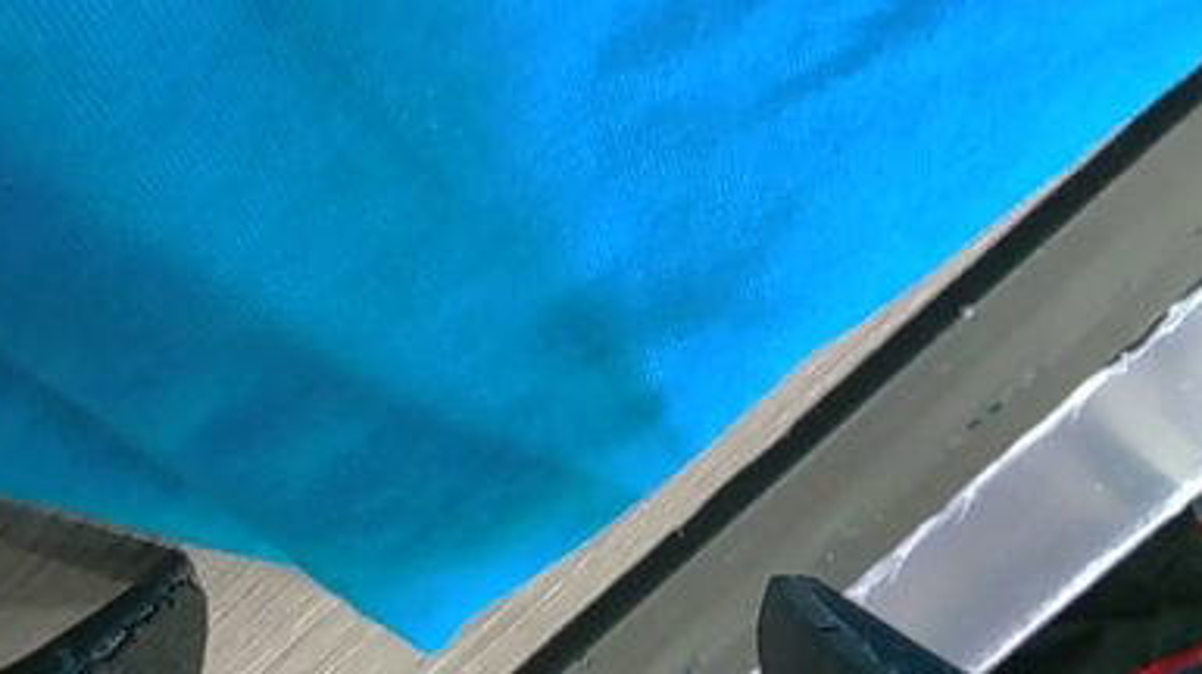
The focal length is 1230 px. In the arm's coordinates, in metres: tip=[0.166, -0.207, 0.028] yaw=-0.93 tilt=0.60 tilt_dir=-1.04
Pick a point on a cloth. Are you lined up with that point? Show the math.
Cloth: at (307, 120)
Spot straight below the gripper: (485, 578)
Offset right in the picture ≈ -0.011 m
Offset up in the picture ≈ 0.071 m
Picture right, in the arm's axes = (cos(yaw), sin(yaw)) = (cos(-0.93), sin(-0.93)) = (0.598, -0.802)
Picture up, in the arm's axes = (-sin(yaw), cos(yaw)) = (0.802, 0.598)
Move = offset right × picture right + offset up × picture up = -0.011 × (0.598, -0.802) + 0.071 × (0.802, 0.598) = (0.050, 0.051) m
New position = tip + move = (0.166, -0.207) + (0.050, 0.051) = (0.216, -0.156) m
Distance to move = √(0.050² + 0.051²) = 0.071 m
Lined up (within 0.02 m)? 0.071 ≥ 0.02, so no
